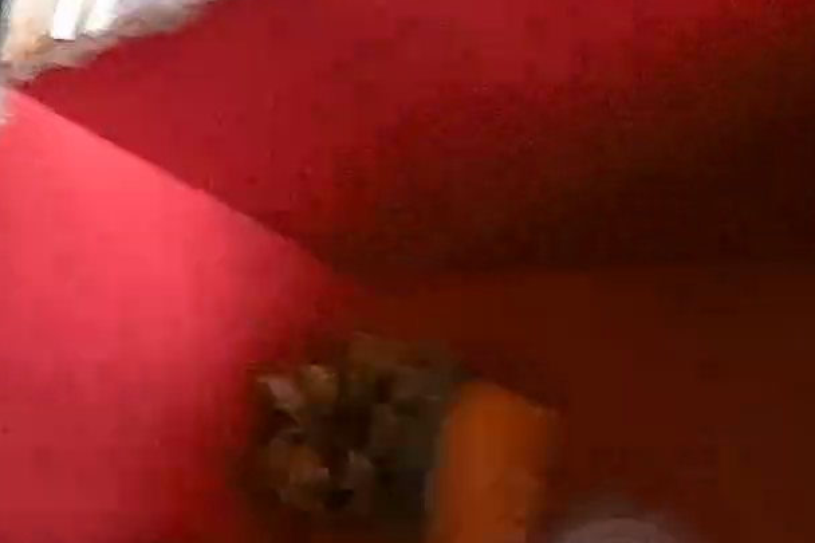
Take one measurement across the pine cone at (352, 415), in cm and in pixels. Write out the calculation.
Real size ≈ 4.3 cm
Endpoints: (348, 521), (355, 343)
Size in the image = √((355 - 348)² + (521 - 343)²) = 178 px
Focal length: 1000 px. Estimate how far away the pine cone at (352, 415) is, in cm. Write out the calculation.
Depth = focal length × real size / size in the image = 1000 × 4.3 / 178 = 24.2 cm
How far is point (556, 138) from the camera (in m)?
0.18
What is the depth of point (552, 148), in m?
0.19
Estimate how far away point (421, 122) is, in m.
0.19
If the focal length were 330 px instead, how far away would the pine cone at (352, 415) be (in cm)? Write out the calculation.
Depth = focal length × real size / size in the image = 330 × 4.3 / 178 = 8.0 cm
